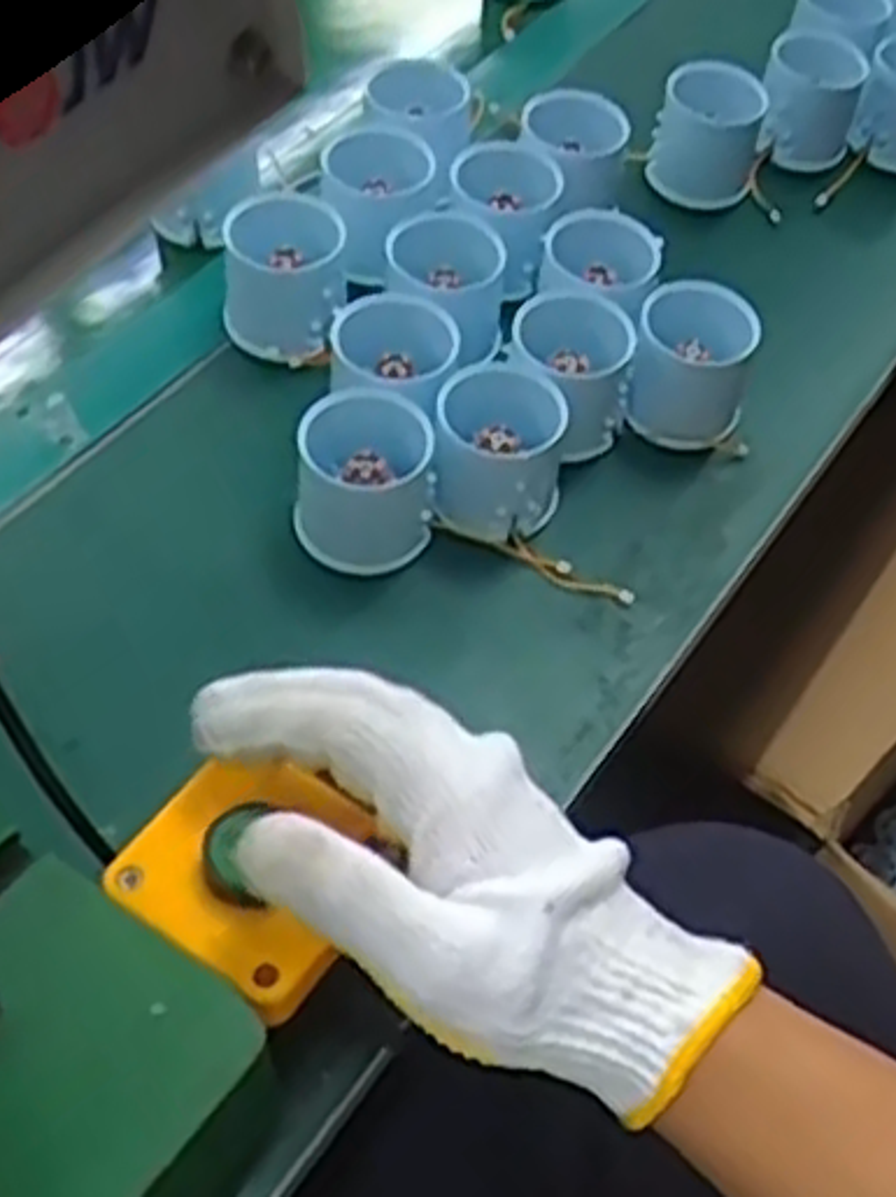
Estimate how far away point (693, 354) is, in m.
0.59
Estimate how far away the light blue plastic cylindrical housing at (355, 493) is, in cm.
54.5
